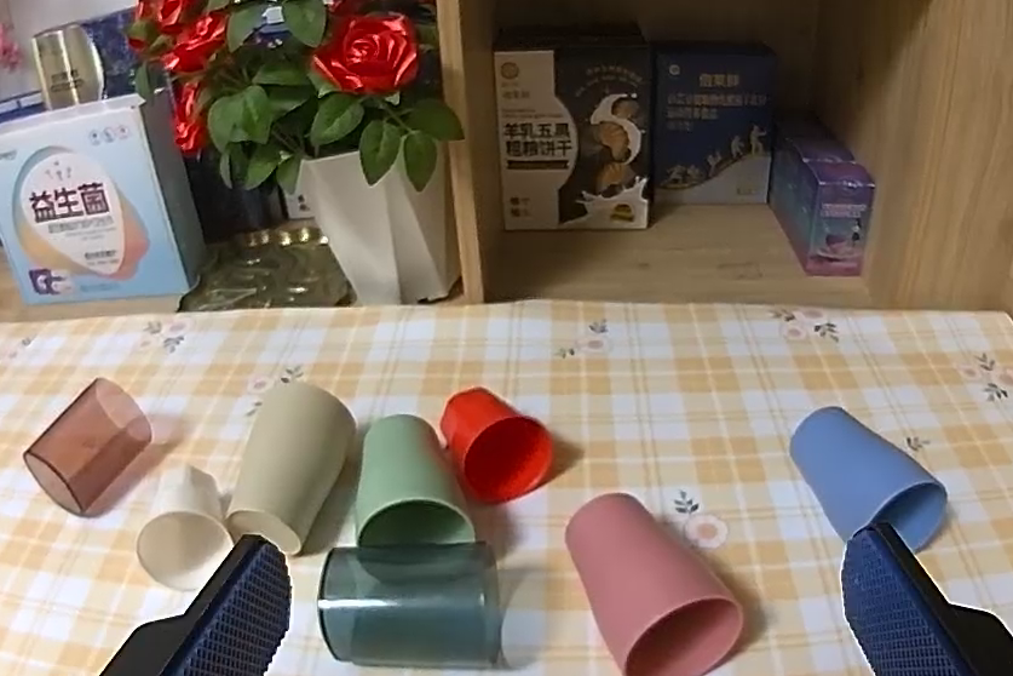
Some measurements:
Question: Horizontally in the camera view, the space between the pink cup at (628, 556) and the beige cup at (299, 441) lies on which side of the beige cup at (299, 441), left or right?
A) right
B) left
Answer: A

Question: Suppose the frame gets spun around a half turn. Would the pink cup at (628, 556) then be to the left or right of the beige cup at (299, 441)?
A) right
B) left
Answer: B

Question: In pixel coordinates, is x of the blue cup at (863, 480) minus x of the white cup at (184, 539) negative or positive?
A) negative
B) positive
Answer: B

